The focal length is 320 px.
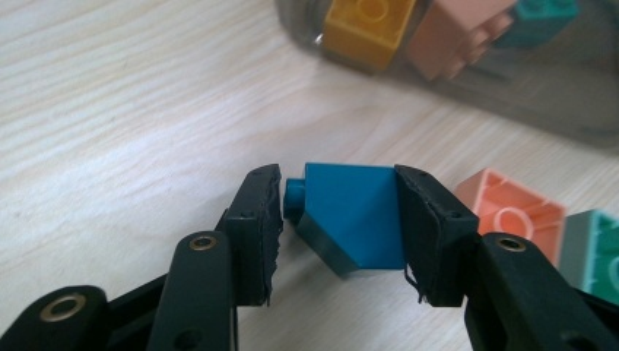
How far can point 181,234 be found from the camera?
0.116 metres

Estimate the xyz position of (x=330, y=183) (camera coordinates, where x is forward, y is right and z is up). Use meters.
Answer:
(0.094, 0.006, -0.002)

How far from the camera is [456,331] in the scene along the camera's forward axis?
0.115 metres

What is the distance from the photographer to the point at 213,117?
0.446 ft

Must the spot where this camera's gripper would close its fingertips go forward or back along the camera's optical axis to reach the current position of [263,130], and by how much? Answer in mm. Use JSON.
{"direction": "forward", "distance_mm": 23}

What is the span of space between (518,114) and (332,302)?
127 mm

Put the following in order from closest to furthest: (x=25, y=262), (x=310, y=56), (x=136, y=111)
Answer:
(x=25, y=262), (x=136, y=111), (x=310, y=56)

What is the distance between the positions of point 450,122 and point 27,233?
0.579 feet

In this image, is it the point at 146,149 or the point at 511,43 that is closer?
the point at 146,149

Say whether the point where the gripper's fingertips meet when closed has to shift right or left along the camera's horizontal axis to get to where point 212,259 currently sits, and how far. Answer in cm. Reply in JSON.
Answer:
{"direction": "left", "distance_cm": 2.9}

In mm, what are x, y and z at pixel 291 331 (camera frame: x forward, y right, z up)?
(109, -6, -54)

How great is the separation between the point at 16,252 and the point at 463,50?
0.612 ft

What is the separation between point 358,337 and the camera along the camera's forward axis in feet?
0.363

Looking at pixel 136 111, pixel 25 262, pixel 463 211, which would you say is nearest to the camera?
pixel 463 211

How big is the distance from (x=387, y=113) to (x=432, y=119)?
22mm

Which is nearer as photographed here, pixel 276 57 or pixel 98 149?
pixel 98 149

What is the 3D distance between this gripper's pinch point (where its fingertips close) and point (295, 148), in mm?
32

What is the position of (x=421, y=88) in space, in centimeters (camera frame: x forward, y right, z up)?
(15.4, 5.5, 4.3)

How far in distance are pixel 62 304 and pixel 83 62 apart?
12.4 centimetres

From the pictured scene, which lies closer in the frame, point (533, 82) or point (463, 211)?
point (463, 211)

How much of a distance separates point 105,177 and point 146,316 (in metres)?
0.078

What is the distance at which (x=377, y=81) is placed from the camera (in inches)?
6.03

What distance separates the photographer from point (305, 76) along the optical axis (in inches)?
5.87

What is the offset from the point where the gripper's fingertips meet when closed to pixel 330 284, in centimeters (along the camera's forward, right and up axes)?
(0.3, -0.2, -3.2)

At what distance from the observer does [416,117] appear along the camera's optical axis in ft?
0.486

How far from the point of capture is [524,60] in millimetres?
169

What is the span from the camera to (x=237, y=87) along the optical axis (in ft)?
0.468
